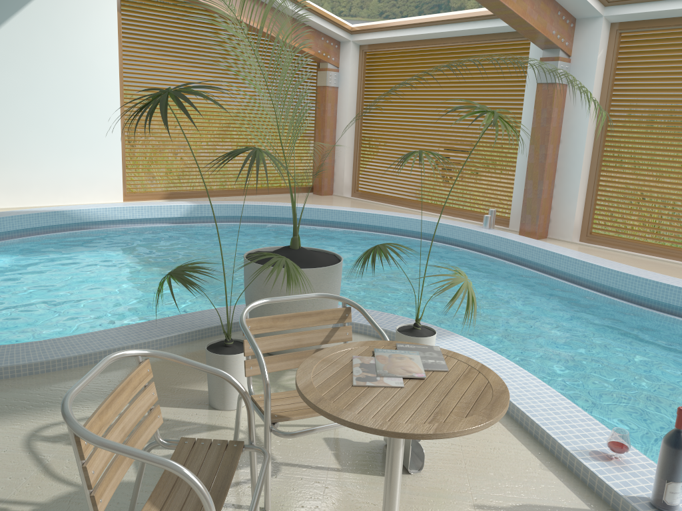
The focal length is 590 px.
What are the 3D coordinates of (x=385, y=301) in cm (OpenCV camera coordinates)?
(46, 48, 611)

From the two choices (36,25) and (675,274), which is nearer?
(675,274)

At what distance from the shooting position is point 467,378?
1.99 metres

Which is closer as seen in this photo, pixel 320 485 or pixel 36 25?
pixel 320 485

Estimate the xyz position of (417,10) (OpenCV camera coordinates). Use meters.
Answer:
(2.12, -6.75, 16.25)

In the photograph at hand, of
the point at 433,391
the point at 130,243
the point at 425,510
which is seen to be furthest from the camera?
the point at 130,243

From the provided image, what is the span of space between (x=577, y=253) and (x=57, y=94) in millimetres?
7768

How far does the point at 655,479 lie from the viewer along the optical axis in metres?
2.39

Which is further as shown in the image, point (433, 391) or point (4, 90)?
point (4, 90)

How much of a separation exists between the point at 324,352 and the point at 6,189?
829cm

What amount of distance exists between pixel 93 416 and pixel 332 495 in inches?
46.2

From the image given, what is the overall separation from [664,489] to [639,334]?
3499 mm

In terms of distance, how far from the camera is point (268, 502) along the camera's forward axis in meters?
2.36

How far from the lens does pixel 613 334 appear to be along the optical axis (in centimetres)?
548

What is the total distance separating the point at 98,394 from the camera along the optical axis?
3.27 meters

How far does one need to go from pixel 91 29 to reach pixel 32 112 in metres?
1.57

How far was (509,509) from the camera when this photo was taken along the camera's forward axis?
8.09 feet

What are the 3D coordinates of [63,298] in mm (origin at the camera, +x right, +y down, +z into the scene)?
(-2666, 413, 5677)

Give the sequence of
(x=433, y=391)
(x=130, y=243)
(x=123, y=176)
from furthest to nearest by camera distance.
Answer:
(x=123, y=176)
(x=130, y=243)
(x=433, y=391)

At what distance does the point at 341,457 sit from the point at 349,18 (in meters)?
15.5

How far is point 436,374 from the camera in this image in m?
2.02

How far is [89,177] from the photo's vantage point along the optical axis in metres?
9.46

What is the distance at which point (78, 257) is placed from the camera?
23.8 ft
